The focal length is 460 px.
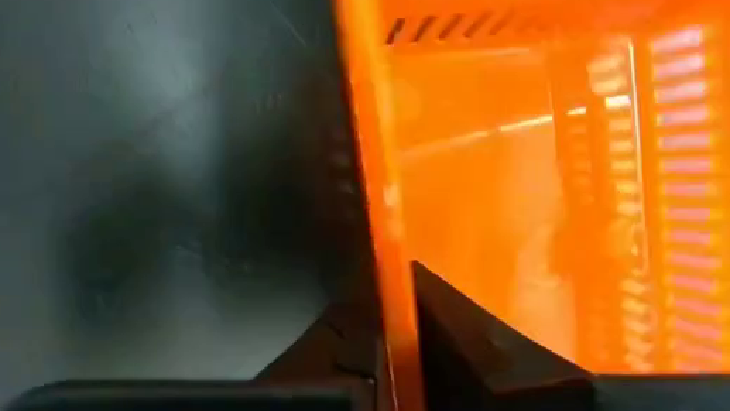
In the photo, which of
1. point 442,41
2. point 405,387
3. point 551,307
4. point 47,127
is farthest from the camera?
point 551,307

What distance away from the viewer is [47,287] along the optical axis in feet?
0.368

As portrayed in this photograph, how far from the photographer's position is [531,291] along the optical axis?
0.526 feet

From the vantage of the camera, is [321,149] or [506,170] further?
[506,170]

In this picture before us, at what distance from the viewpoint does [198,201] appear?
119 millimetres

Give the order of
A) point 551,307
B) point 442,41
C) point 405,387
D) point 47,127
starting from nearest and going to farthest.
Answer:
point 405,387, point 47,127, point 442,41, point 551,307

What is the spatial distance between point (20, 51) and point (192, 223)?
0.057 m

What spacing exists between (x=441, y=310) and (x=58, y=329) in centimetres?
9.6

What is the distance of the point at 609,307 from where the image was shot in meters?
0.168

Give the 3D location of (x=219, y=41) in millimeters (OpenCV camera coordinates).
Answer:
(-37, -42, 118)

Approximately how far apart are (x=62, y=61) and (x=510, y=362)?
0.119 m

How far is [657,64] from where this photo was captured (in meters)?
0.161

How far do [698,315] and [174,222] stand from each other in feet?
0.571

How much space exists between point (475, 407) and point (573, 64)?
13.5 cm

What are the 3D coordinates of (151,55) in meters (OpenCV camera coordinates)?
(-0.054, -0.038, 0.115)

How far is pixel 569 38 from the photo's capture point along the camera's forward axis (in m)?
0.157

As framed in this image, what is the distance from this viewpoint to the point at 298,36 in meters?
0.123

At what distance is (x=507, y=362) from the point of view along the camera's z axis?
6.4cm

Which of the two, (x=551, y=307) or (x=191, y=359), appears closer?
(x=191, y=359)

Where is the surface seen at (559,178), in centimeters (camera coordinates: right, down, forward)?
(6.7, -0.9, 16.1)

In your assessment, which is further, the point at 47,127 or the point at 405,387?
the point at 47,127

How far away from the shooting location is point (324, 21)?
0.406 feet

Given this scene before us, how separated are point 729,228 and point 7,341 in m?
0.214
